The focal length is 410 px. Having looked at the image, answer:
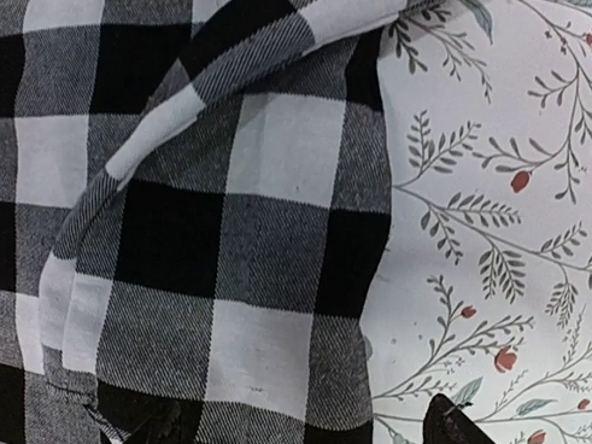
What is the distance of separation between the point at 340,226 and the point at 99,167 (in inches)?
3.79

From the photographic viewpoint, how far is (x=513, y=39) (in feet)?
0.510

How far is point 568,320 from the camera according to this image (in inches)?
6.37

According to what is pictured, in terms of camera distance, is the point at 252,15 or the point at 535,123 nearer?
the point at 252,15

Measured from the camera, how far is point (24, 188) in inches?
5.90

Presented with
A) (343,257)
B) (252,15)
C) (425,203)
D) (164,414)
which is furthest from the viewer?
(425,203)

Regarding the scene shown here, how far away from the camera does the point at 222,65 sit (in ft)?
0.379

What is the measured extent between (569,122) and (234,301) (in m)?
0.167

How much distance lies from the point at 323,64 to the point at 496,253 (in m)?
0.104

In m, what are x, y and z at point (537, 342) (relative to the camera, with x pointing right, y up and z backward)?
(0.111, -0.056, -0.162)

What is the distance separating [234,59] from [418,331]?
0.409 feet

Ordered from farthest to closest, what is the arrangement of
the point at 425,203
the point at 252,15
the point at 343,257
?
1. the point at 425,203
2. the point at 343,257
3. the point at 252,15

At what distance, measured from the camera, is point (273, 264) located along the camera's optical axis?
141 millimetres

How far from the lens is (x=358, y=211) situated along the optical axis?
0.143 m

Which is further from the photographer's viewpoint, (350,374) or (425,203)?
(425,203)

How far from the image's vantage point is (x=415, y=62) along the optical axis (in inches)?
6.12

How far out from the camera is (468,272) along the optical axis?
16.0 centimetres

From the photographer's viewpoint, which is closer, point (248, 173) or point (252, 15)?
point (252, 15)

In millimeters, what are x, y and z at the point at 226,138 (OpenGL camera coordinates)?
(-26, 31, -148)

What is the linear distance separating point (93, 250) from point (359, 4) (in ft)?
0.419

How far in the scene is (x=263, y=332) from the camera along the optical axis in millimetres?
138

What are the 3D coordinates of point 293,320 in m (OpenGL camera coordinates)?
(-0.001, -0.033, -0.134)

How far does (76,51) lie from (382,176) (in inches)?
5.29
